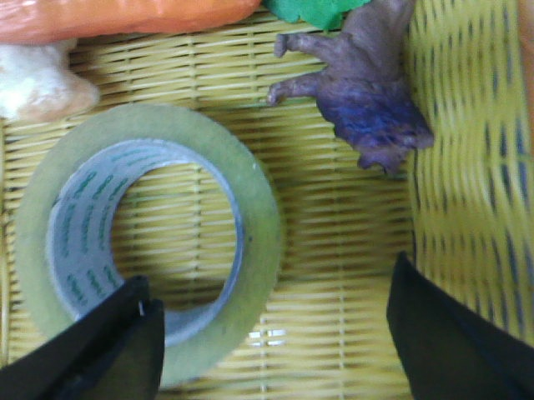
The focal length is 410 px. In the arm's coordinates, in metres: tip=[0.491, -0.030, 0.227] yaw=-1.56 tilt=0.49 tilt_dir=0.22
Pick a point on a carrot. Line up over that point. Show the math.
Carrot: pixel (28, 21)
Going straight down, the gripper lands at: (294, 275)
Offset right in the image ≈ -0.098 m
Offset up in the image ≈ 0.105 m
Image right, in the arm's axes = (cos(yaw), sin(yaw)) = (cos(-1.56), sin(-1.56)) = (0.011, -1.000)
Image up, in the arm's axes = (-sin(yaw), cos(yaw)) = (1.000, 0.011)
Move = offset right × image right + offset up × image up = -0.098 × (0.011, -1.000) + 0.105 × (1.000, 0.011) = (0.104, 0.099) m
Target = tip + move = (0.491, -0.030) + (0.104, 0.099) = (0.595, 0.069) m
Length of the move = √(0.104² + 0.099²) = 0.144 m
Lined up before moving (within 0.02 m)? 0.144 ≥ 0.02, so no
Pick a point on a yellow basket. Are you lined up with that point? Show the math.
Yellow basket: pixel (319, 343)
Going straight down, the gripper lands at: (294, 275)
Offset right in the image ≈ 0.012 m
Offset up in the image ≈ -0.034 m
Image right, in the arm's axes = (cos(yaw), sin(yaw)) = (cos(-1.56), sin(-1.56)) = (0.011, -1.000)
Image up, in the arm's axes = (-sin(yaw), cos(yaw)) = (1.000, 0.011)
Move = offset right × image right + offset up × image up = 0.012 × (0.011, -1.000) + (-0.034) × (1.000, 0.011) = (-0.034, -0.012) m
Target = tip + move = (0.491, -0.030) + (-0.034, -0.012) = (0.457, -0.042) m
Length of the move = √((-0.034)² + (-0.012)²) = 0.036 m
Lined up (within 0.02 m)? 0.036 ≥ 0.02, so no
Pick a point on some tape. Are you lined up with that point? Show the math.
Tape: pixel (65, 267)
Going straight down, the gripper lands at: (294, 275)
Offset right in the image ≈ -0.093 m
Offset up in the image ≈ 0.008 m
Image right, in the arm's axes = (cos(yaw), sin(yaw)) = (cos(-1.56), sin(-1.56)) = (0.011, -1.000)
Image up, in the arm's axes = (-sin(yaw), cos(yaw)) = (1.000, 0.011)
Move = offset right × image right + offset up × image up = -0.093 × (0.011, -1.000) + 0.008 × (1.000, 0.011) = (0.007, 0.093) m
Target = tip + move = (0.491, -0.030) + (0.007, 0.093) = (0.498, 0.063) m
Length of the move = √(0.007² + 0.093²) = 0.093 m
Lined up (within 0.02 m)? 0.093 ≥ 0.02, so no
